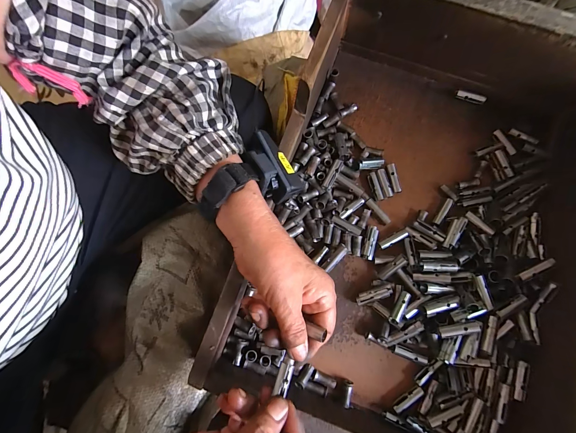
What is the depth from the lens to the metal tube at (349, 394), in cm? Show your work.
Edge pixels: (349, 380), (347, 409)
Actual size parallel to the image plane ≈ 3.1 cm
Size in pixels = √((349 - 347)² + (409 - 380)²) = 29 px
Focal length ≈ 280 px
Depth = focal length × actual size / size in pixels = 280 × 3.1 / 29 = 29.9 cm
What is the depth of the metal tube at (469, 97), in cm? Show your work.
Edge pixels: (455, 93), (485, 101)
Actual size parallel to the image plane ≈ 4.1 cm
Size in pixels = √((485 - 455)² + (101 - 93)²) = 31 px
Depth = focal length × actual size / size in pixels = 280 × 4.1 / 31 = 37.0 cm
